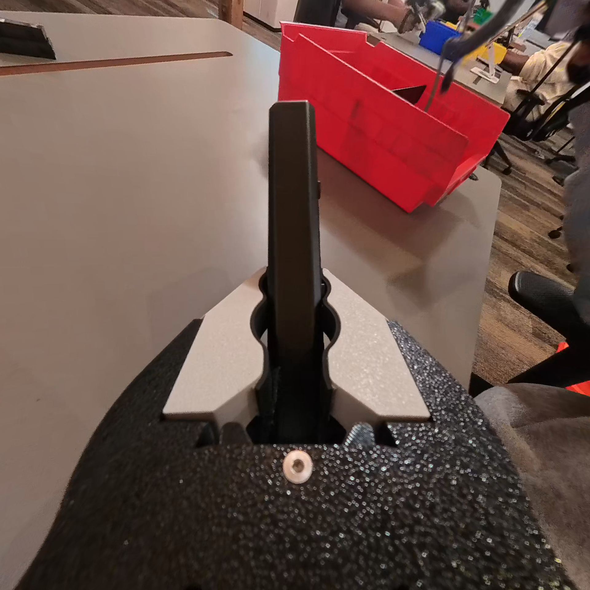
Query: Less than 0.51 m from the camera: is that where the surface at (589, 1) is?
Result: yes
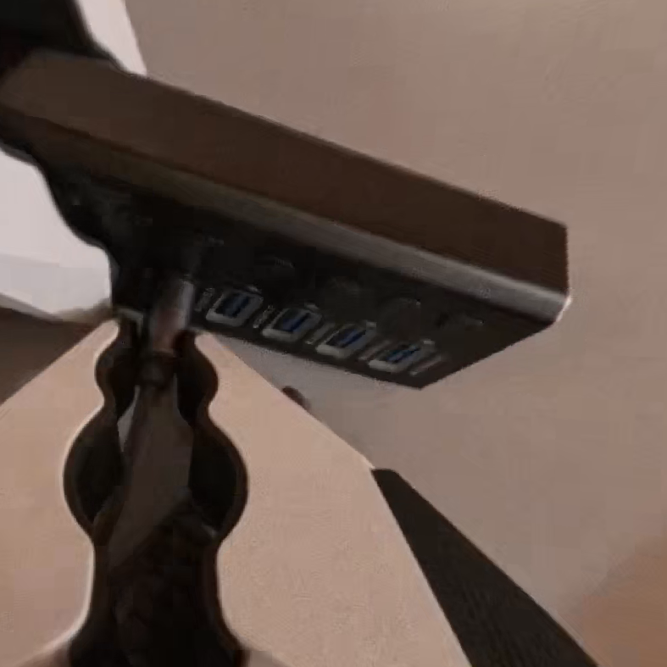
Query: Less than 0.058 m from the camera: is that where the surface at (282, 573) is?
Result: no
